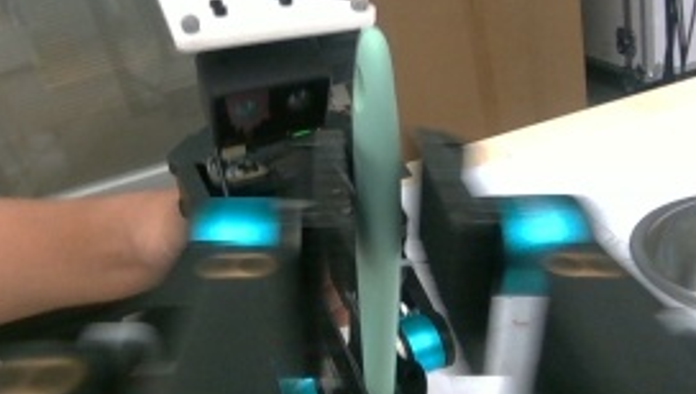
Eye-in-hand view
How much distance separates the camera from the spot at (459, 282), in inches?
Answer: Its depth is about 3.1in.
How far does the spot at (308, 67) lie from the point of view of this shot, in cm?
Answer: Close to 17.3cm.
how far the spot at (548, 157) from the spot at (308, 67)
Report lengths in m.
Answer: I'd say 0.437m.
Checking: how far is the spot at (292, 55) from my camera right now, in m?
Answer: About 0.173m.
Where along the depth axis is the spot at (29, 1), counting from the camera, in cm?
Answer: That's 205.4cm.
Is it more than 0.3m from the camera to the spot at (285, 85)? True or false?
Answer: false
